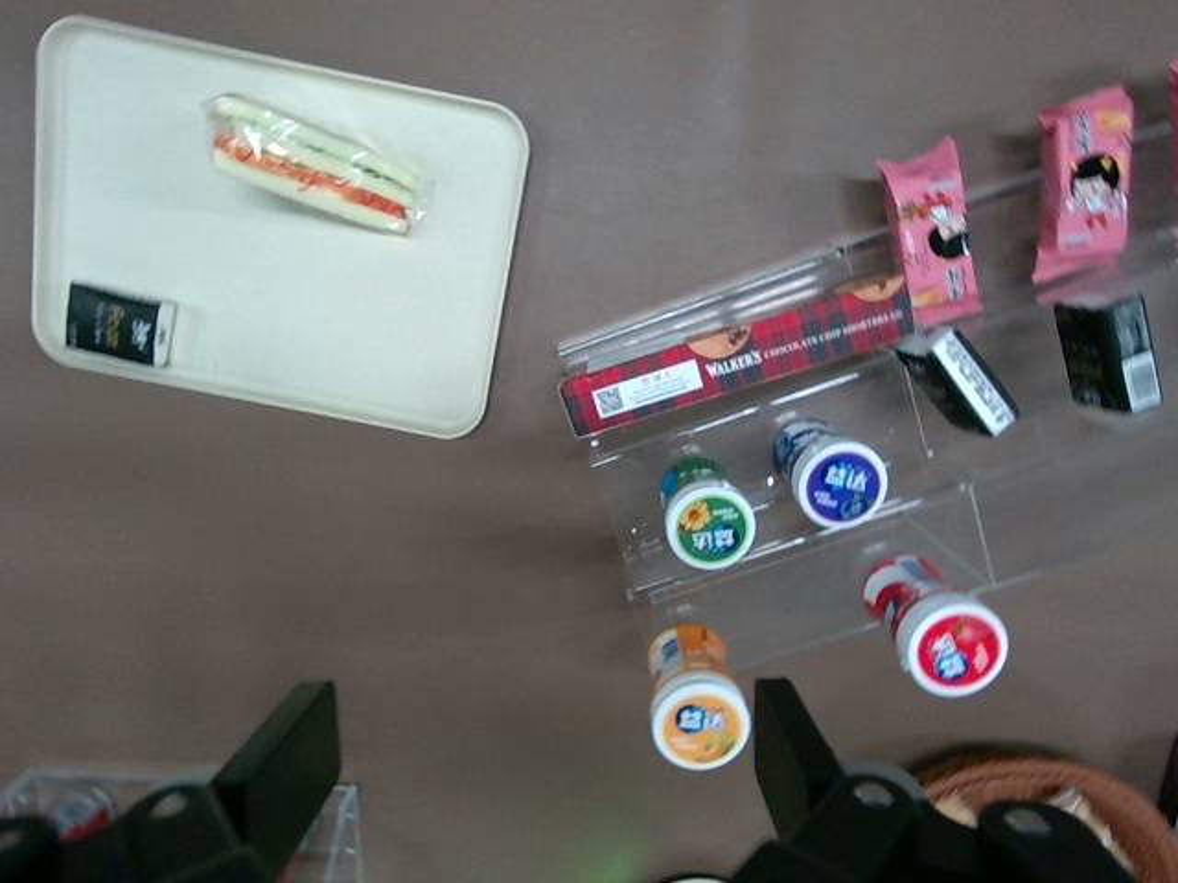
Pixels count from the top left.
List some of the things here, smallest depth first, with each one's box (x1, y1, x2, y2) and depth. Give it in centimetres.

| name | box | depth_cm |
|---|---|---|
| small bottle | [863, 554, 1009, 697] | 38.1 |
| small bottle | [648, 622, 751, 771] | 39.1 |
| small bottle | [773, 419, 889, 530] | 42.6 |
| small bottle | [661, 453, 756, 570] | 43.3 |
| small black box | [895, 327, 1020, 436] | 43.8 |
| small black box | [1055, 294, 1161, 412] | 43.8 |
| red plaid cookie box | [560, 276, 915, 436] | 46.4 |
| pink snack packet | [1033, 86, 1134, 283] | 48.0 |
| pink snack packet | [878, 138, 983, 326] | 49.1 |
| wrapped sandwich | [206, 94, 431, 234] | 53.2 |
| small black box | [66, 281, 175, 366] | 56.5 |
| white tray | [31, 17, 528, 438] | 57.9 |
| clear plastic display rack | [558, 123, 1178, 670] | 59.3 |
| brown wicker basket | [917, 756, 1178, 883] | 62.3 |
| clear plastic display rack | [0, 767, 364, 883] | 68.0 |

